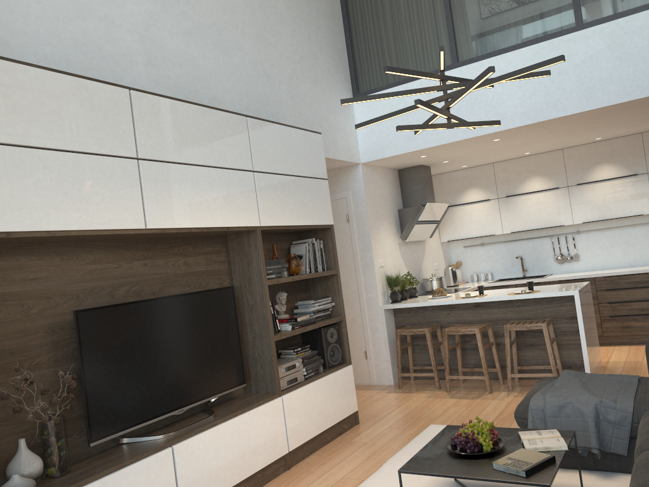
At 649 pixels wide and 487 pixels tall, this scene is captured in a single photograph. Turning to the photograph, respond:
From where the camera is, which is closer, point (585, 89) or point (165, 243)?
point (165, 243)

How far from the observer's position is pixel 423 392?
216 inches

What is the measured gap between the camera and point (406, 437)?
4236mm

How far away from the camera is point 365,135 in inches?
238

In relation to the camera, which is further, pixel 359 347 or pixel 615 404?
pixel 359 347

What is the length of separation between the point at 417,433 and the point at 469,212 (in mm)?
3992

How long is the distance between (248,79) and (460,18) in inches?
91.4

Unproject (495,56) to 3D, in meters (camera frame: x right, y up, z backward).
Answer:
(1.61, 1.77, -5.31)

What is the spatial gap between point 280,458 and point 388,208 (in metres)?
3.47

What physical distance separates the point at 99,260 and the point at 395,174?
4311 millimetres

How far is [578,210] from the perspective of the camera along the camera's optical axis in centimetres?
687

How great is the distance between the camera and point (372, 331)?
610 centimetres

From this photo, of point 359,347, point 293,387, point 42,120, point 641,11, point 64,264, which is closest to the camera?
point 42,120

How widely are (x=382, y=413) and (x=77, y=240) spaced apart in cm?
309

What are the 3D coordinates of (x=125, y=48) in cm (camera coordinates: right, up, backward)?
(-126, 123, -355)

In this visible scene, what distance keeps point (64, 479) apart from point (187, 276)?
144 cm

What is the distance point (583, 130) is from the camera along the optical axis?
5842 millimetres

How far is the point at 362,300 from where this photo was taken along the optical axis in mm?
6135

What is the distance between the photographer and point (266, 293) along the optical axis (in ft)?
12.8

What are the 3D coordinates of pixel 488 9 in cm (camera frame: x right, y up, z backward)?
(157, 223, -535)

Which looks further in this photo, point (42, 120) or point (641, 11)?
point (641, 11)

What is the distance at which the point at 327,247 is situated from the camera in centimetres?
480

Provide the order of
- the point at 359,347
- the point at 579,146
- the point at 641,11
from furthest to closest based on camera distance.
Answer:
1. the point at 579,146
2. the point at 359,347
3. the point at 641,11
